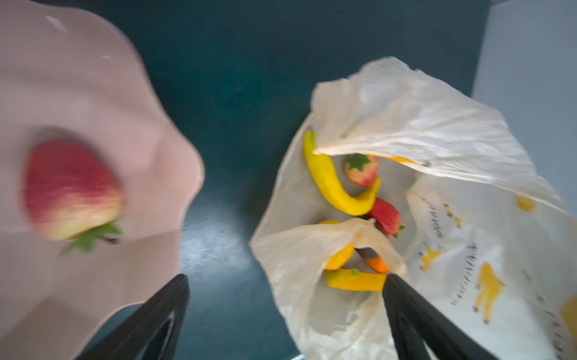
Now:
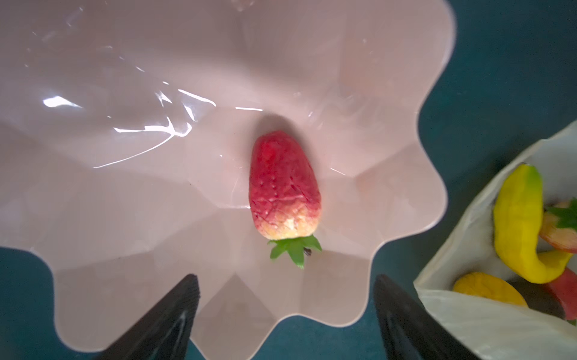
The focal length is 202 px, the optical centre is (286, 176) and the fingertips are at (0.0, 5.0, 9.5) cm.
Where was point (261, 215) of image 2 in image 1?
[31, 218]
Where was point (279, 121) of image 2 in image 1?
[58, 132]
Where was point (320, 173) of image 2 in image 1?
[122, 169]
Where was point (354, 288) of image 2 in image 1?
[167, 258]
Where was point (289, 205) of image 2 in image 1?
[57, 199]
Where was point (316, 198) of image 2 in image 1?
[96, 187]
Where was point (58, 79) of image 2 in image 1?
out of view
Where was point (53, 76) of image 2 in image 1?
out of view
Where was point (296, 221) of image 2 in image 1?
[71, 211]
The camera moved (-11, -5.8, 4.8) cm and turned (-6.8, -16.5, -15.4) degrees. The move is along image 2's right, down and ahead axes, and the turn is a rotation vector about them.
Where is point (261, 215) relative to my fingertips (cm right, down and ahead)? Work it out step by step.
In image 1: (31, 218)
Lens distortion: small
Without the rotation = (31, 218) rotated by (6.8, 16.5, 15.4) degrees = (145, 141)
Shift in x = 145 - 261 = -116 px
Pixels from centre = 145 - 286 = -141 px
Depth = (focal length * move right - pixels from centre * move ahead) / shift = (202 * (-11) - (-141) * 4.8) / (-116) = (-2222 - (-676.8)) / (-116) = -1545.2 / (-116) = 13.3 cm
Right of the camera ≈ -1.7 cm
Down from the camera ≈ 2.4 cm
Offset = (right, down, depth) - fingertips = (-1.7, 2.4, 13.3) - (0.0, 5.0, 9.5) = (-1.7, -2.6, 3.8) cm
Would closing now pinch that exact spot? no
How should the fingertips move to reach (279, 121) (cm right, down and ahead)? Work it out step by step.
In image 1: (58, 132)
Lens distortion: small
Without the rotation = (58, 132) rotated by (6.8, 16.5, 15.4) degrees = (171, 76)
Shift in x = 171 - 279 = -108 px
Pixels from centre = 171 - 286 = -115 px
Depth = (focal length * move right - pixels from centre * move ahead) / shift = (202 * (-11) - (-115) * 4.8) / (-108) = (-2222 - (-552)) / (-108) = -1670 / (-108) = 15.5 cm
Right of the camera ≈ -0.6 cm
Down from the camera ≈ -4.0 cm
Offset = (right, down, depth) - fingertips = (-0.6, -4.0, 15.5) - (0.0, 5.0, 9.5) = (-0.6, -9.0, 6.0) cm
Would closing now pinch that exact spot? no
